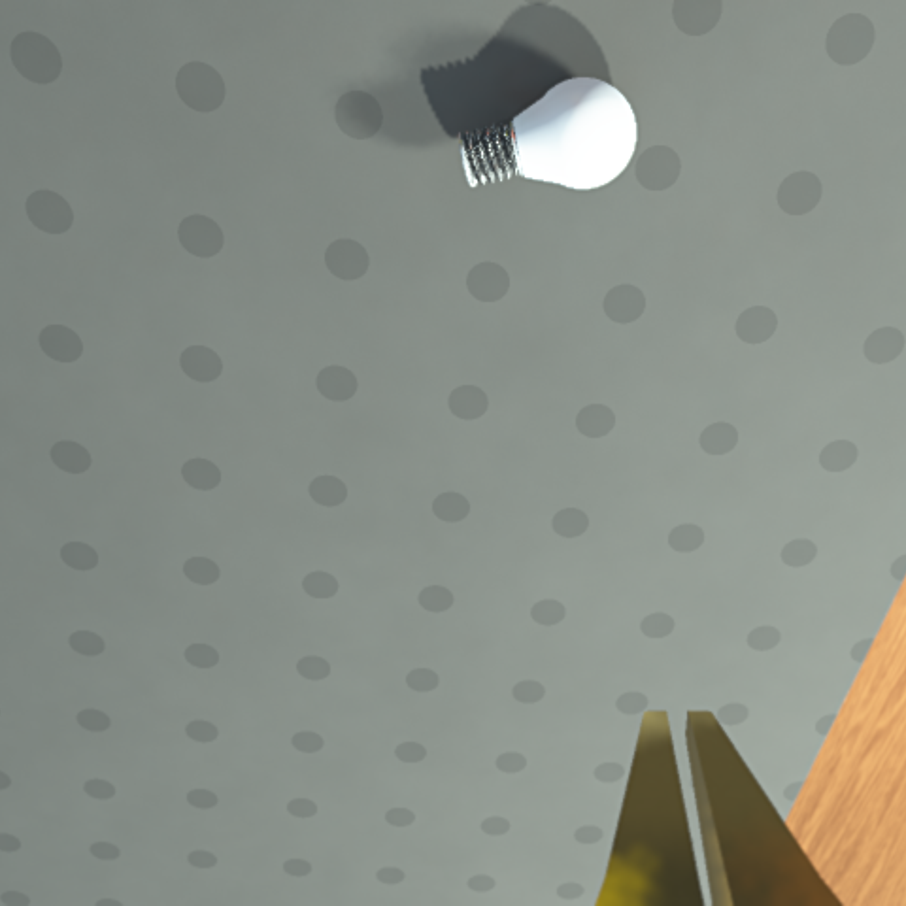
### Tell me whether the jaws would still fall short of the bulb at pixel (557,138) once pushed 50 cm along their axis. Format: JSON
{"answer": false}

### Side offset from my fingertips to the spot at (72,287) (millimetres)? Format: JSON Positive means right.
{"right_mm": -171}

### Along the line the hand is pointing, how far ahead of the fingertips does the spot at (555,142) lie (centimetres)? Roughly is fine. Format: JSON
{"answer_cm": 21}

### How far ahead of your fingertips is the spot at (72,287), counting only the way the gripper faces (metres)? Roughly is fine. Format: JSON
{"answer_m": 0.24}

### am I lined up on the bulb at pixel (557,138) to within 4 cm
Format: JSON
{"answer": true}

